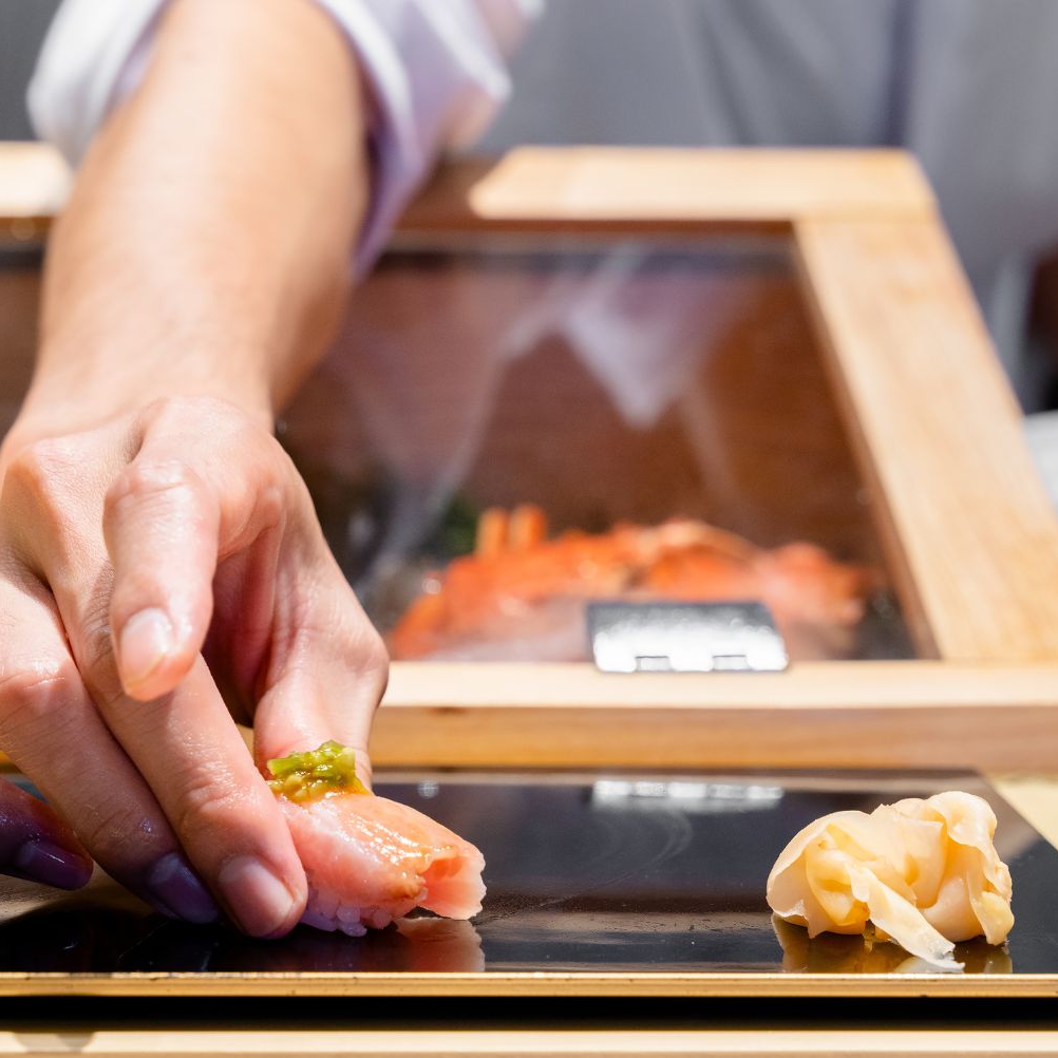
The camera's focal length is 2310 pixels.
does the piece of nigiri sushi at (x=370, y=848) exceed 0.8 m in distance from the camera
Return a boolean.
false
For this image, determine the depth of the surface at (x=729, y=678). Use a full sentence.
The range from the camera to the surface at (x=729, y=678) is 0.589 m.
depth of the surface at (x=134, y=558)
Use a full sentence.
Relative to the camera, the surface at (x=134, y=558) sits at a depth of 0.435 m.
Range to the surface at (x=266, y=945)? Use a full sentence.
The photo places the surface at (x=266, y=945) at a depth of 0.451 m.
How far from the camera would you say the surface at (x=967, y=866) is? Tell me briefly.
The depth of the surface at (x=967, y=866) is 0.454 m.
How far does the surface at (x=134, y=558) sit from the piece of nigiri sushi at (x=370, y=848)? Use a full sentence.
The surface at (x=134, y=558) lies at a distance from the piece of nigiri sushi at (x=370, y=848) of about 0.074 m.
